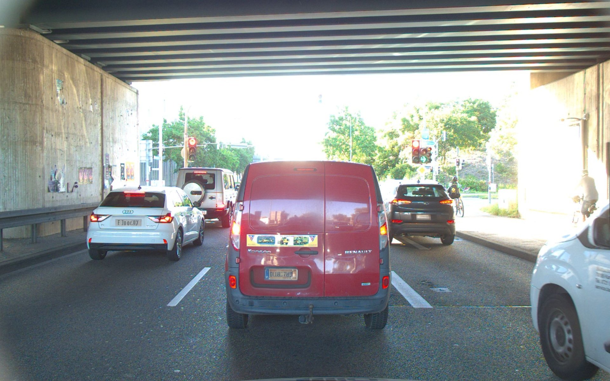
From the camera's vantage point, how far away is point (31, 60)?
1225 centimetres

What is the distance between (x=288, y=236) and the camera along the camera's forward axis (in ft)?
16.6

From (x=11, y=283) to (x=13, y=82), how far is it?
6.04 meters

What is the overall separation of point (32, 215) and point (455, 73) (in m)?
14.3

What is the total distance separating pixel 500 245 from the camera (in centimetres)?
1255

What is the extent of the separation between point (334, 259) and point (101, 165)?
13.2 meters

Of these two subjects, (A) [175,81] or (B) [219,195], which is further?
(A) [175,81]

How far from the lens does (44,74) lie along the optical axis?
12.5m

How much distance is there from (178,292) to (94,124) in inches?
400

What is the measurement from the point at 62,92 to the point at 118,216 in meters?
5.65

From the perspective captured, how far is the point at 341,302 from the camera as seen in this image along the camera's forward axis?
5014 millimetres

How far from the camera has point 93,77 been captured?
15.6m

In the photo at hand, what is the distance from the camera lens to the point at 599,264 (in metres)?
3.82

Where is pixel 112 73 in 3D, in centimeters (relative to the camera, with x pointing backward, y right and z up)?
(-1887, -725, 399)

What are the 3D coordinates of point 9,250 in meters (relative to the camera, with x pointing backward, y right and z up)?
(-10.26, -6.01, -1.20)

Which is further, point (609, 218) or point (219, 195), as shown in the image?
point (219, 195)

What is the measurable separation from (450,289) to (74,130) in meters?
11.3

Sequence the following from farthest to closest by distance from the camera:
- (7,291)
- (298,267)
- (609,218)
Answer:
(7,291)
(298,267)
(609,218)

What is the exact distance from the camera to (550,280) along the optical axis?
4.51 meters

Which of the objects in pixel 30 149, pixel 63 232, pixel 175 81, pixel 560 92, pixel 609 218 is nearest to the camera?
pixel 609 218

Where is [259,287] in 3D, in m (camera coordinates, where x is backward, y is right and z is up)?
(-5.04, -0.49, -0.94)

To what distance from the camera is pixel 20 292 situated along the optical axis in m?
7.14

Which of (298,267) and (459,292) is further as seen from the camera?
(459,292)
